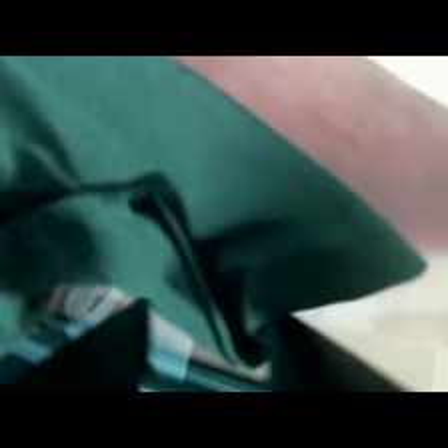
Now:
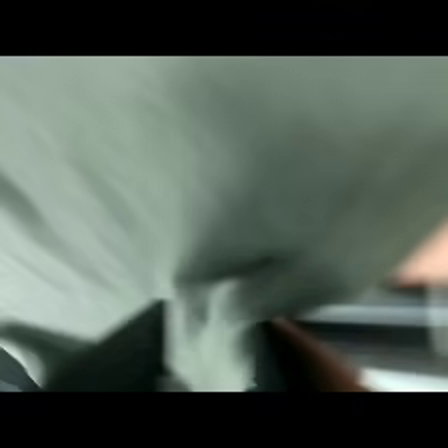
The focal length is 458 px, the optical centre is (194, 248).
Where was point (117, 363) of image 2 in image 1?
on the gripper
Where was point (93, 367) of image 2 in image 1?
on the gripper
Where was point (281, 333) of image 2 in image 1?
on the gripper
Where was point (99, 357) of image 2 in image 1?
on the gripper
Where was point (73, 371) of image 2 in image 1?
on the gripper
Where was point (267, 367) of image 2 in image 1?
on the gripper
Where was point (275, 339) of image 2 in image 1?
on the gripper
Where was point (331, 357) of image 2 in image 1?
on the gripper
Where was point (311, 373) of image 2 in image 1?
on the gripper
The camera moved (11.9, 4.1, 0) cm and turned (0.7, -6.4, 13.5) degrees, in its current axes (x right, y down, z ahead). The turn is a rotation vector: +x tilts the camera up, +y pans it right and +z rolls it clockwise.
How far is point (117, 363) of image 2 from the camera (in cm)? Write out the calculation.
Match in image 1: it moves with the camera, so can't triangulate
Estimated depth ≈ 11.2 cm
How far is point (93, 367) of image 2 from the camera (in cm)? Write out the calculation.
Match in image 1: it moves with the camera, so can't triangulate
Estimated depth ≈ 10.8 cm
